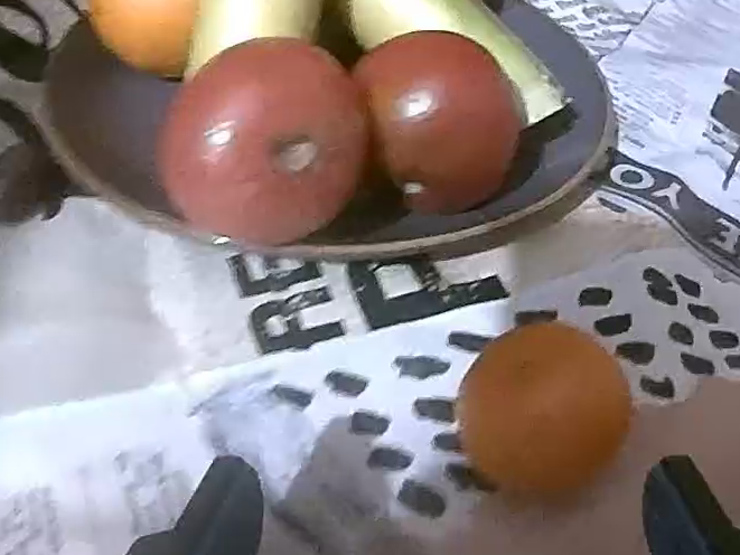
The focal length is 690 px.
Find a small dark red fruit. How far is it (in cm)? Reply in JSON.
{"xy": [445, 115], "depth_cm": 15.9}
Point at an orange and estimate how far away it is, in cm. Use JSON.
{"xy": [544, 404], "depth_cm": 13.5}
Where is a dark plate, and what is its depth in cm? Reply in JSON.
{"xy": [103, 111], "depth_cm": 19.2}
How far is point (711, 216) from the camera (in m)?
0.231
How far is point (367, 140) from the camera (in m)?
0.153
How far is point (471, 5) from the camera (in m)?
0.200
